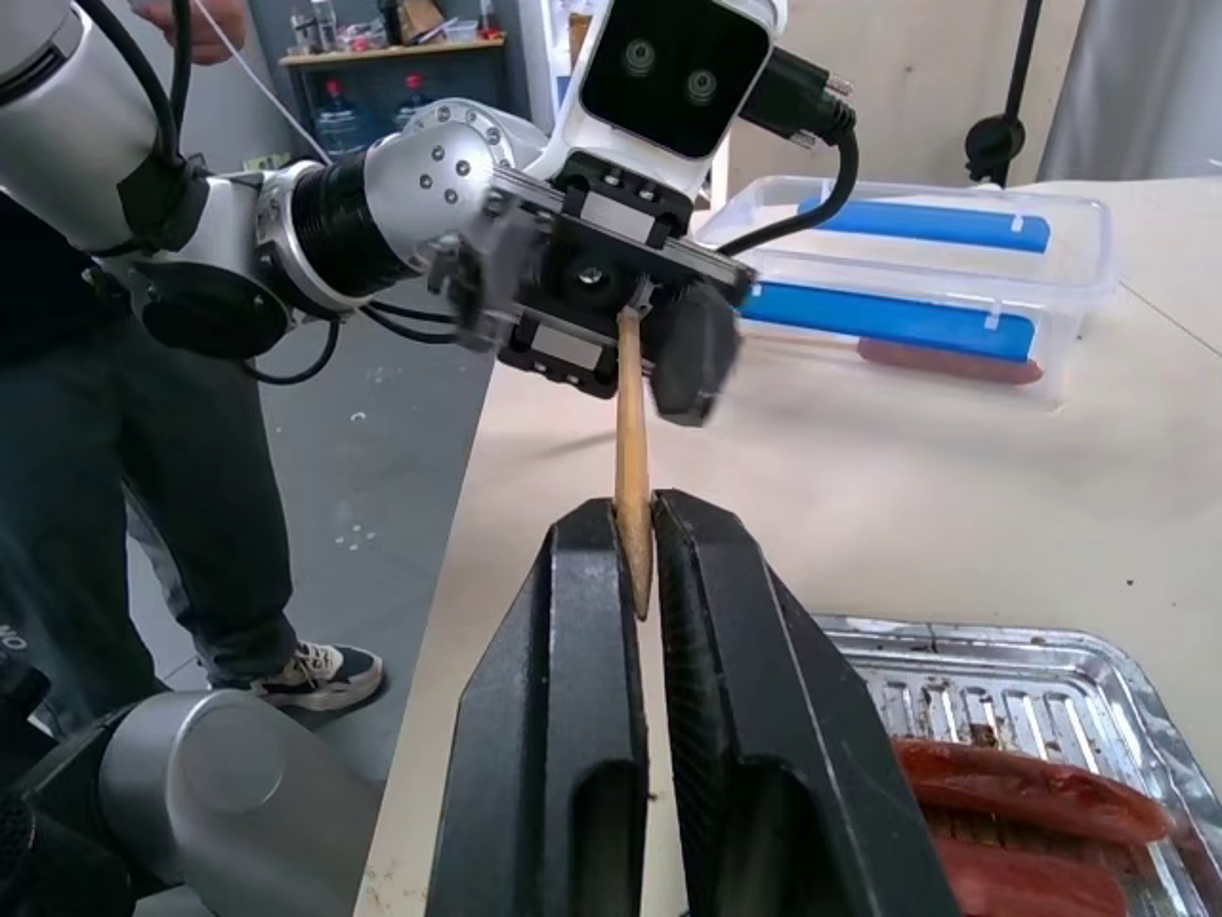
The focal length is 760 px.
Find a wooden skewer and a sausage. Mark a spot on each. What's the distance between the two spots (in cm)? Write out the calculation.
Wooden skewer: at (634, 524), depth ≈ 9.6 cm
Sausage: at (1058, 797), depth ≈ 19.8 cm
Gap in the image plane ≈ 14.4 cm
Depth gap = 19.8 - 9.6 = 10.2 cm
Total distance = sqrt(gap in the image plane^2 + depth gap^2) = sqrt(14.4^2 + 10.2^2) = 17.6 cm
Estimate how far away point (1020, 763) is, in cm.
20.5
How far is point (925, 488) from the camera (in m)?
0.350
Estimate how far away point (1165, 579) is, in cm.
28.8
